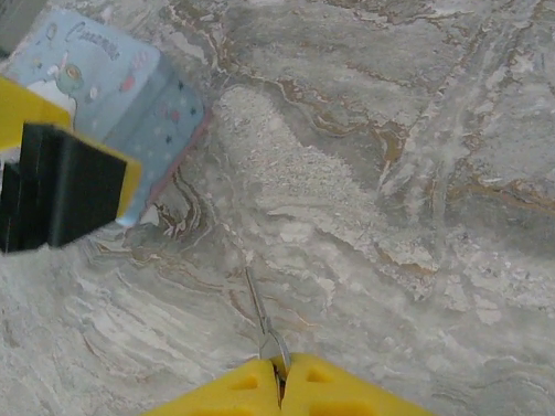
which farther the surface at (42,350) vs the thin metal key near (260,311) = surface at (42,350)
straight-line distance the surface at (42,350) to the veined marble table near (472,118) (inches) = 14.6
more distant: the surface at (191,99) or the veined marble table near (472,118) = surface at (191,99)
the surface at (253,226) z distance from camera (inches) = 12.2
